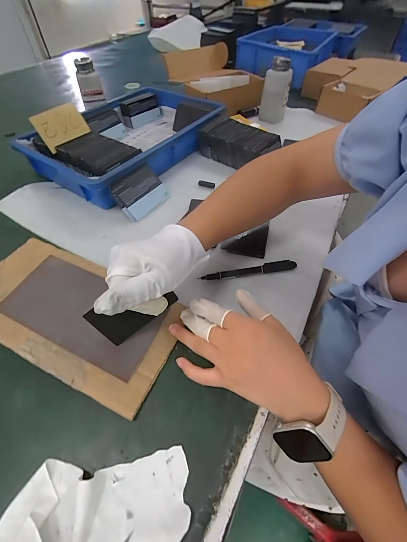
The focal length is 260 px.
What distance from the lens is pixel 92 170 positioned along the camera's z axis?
1.462 feet

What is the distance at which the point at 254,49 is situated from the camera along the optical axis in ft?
2.451

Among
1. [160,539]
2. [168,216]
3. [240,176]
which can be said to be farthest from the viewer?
[168,216]

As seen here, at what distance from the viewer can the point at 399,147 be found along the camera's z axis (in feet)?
0.745

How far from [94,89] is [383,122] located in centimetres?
62.2

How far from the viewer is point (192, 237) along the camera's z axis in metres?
0.269

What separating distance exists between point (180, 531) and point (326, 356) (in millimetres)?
282

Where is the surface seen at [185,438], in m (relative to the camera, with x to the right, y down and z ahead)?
(-0.017, 0.155, 0.238)

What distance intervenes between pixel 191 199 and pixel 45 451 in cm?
37.9

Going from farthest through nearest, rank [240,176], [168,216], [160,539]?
[168,216], [240,176], [160,539]

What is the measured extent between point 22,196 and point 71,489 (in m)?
0.417

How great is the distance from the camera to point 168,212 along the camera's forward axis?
0.437 metres

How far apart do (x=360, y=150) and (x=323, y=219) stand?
0.180 meters

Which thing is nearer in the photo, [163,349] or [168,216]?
[163,349]

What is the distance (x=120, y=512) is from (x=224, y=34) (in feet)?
3.762

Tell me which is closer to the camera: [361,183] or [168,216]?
[361,183]

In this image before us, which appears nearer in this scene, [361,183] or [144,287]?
[144,287]

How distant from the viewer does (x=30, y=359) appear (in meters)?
0.273

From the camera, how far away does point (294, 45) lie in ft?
2.903

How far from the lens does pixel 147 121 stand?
630 millimetres

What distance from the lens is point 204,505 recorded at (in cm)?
20.8

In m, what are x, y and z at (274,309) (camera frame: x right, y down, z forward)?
(0.089, 0.049, 0.322)

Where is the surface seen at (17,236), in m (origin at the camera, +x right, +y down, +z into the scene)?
(-0.284, -0.052, 0.393)
